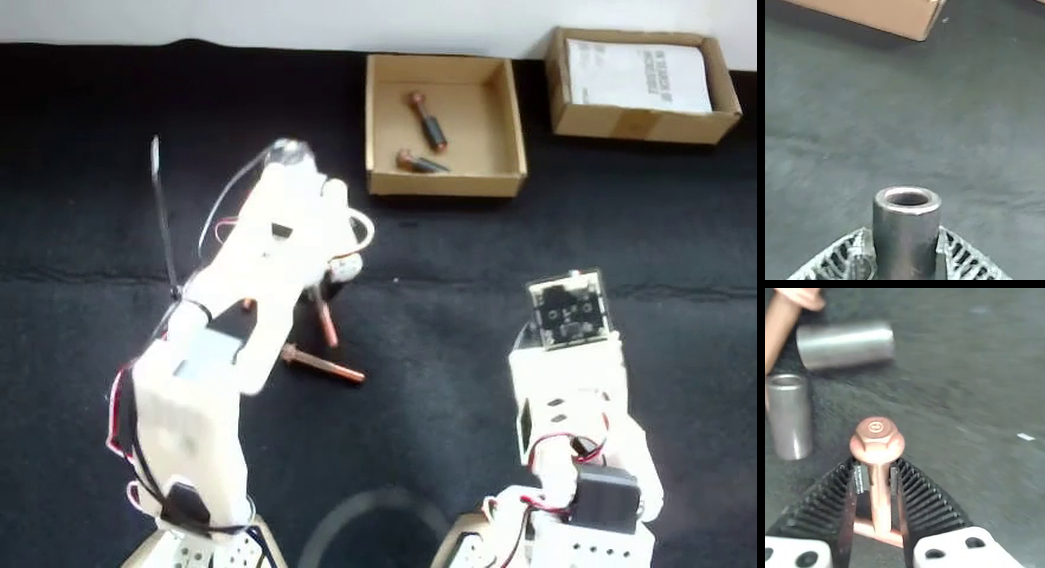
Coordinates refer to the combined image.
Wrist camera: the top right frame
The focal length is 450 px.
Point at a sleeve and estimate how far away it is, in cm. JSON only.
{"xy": [906, 263], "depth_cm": 12.1}
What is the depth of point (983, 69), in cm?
32.2
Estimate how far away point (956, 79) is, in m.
0.31
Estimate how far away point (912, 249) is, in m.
0.12
